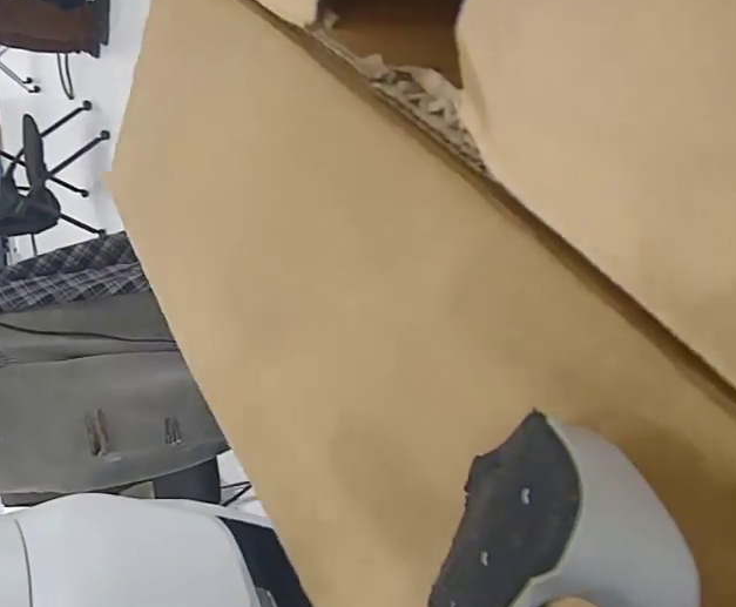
Looking at this photo, is the point at (510, 483) farther from the camera than the point at (9, 393)? Return a boolean.
Answer:
false
Can you see whether the point at (120, 309) or the point at (436, 393) is farther from the camera?
Answer:
the point at (120, 309)
Estimate the camera's range to the point at (74, 62).
Answer:
2.97 m
How far is the point at (541, 14) from me, looking through this camera?
Answer:
0.12 m
How far away from the viewer does the point at (270, 169) sit?
Answer:
0.20 m
Can you measure the point at (120, 309) to the point at (74, 62)?
Answer:
2.84 m
What's the distance between the point at (9, 393) and the point at (270, 169)?
Answer:
0.67 m
